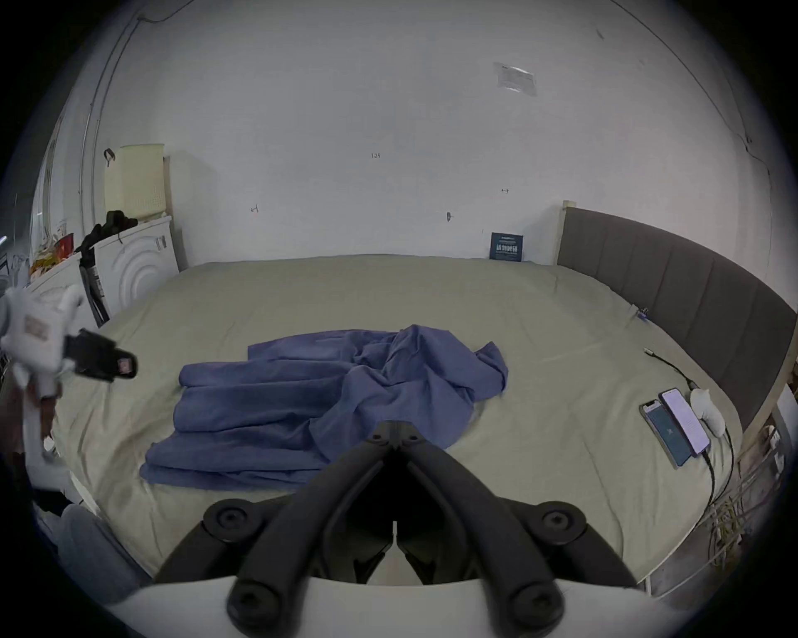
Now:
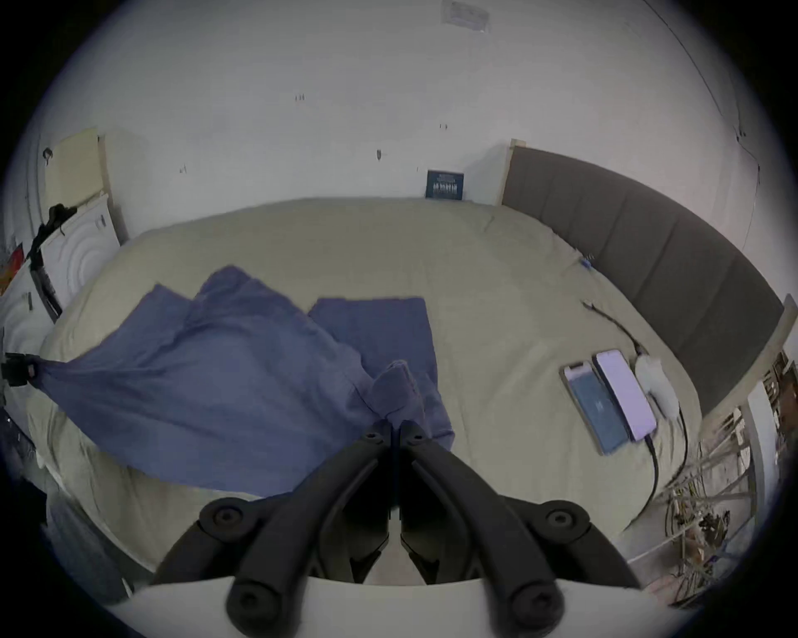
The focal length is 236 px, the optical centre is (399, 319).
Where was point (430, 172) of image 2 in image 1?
[494, 234]
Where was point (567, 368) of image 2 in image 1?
[645, 406]
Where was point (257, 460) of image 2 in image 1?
hidden
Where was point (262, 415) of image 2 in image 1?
hidden
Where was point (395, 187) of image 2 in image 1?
[461, 248]
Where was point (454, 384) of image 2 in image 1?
[574, 423]
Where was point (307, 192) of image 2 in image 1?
[379, 248]
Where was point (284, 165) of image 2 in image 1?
[358, 219]
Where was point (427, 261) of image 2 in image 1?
[522, 322]
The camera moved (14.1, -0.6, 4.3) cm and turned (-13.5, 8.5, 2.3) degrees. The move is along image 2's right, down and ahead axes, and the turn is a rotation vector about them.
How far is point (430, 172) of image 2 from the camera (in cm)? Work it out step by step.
Same point in image 1: (494, 234)
Lens distortion: too large to triangulate
Depth by eye ≈ 92.9 cm
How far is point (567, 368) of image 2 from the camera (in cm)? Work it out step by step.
Same point in image 1: (645, 406)
Lens distortion: too large to triangulate
Depth by eye ≈ 28.2 cm
